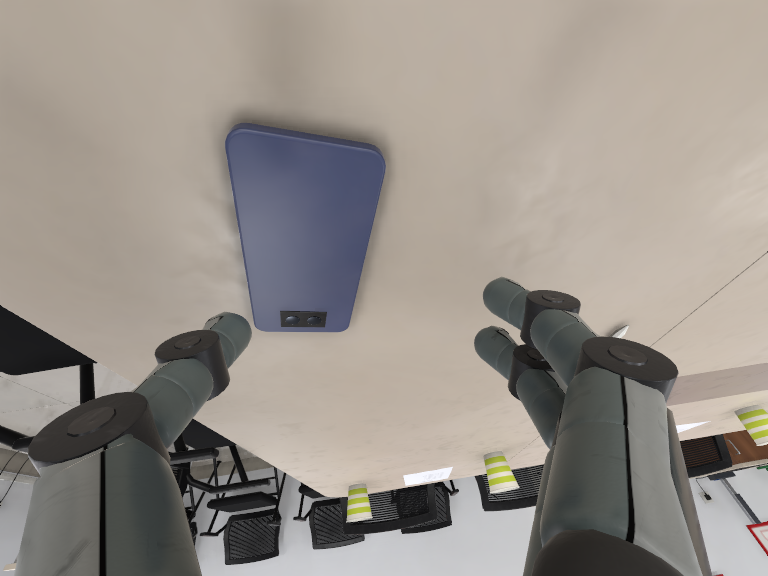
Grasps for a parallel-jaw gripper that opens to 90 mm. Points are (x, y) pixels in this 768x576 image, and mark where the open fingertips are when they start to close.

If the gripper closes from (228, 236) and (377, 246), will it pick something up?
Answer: Yes

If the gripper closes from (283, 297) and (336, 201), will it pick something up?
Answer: No

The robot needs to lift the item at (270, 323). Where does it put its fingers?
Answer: [[229, 250], [374, 260]]

